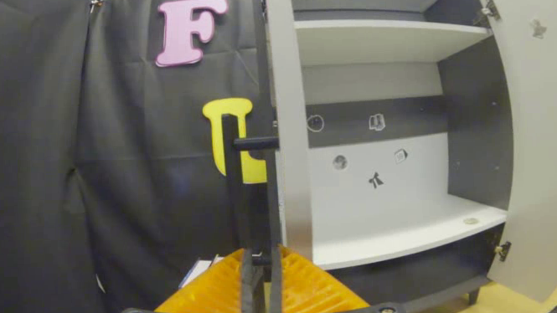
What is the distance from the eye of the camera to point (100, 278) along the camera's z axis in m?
0.919

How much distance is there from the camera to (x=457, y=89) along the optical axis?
24.34 inches

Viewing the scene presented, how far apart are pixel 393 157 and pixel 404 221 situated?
0.212 m

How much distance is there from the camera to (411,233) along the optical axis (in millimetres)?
559

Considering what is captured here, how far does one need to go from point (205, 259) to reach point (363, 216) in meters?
0.661

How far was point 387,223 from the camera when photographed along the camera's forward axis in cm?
65.7

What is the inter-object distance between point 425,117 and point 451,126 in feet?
0.317

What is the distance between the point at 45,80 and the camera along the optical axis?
2.130 ft

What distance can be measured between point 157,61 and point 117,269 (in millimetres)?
1031

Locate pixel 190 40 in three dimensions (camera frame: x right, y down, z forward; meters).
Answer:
(-0.324, -0.482, 0.865)

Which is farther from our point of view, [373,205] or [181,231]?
[181,231]

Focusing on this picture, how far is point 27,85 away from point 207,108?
2.225 ft

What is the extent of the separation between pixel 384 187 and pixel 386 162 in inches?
3.36

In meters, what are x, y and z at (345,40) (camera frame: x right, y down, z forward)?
(0.140, -0.257, 0.479)

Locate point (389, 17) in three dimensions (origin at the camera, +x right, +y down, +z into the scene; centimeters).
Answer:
(35.2, -45.8, 66.4)

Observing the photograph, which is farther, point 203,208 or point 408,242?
point 203,208

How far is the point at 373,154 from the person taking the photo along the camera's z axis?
72.7cm

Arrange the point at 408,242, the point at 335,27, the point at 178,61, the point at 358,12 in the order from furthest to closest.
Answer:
the point at 178,61
the point at 358,12
the point at 408,242
the point at 335,27

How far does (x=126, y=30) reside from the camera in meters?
0.832

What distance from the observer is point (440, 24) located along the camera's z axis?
40.7 centimetres

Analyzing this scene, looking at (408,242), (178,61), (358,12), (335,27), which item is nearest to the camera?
(335,27)

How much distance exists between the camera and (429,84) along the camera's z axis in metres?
0.693
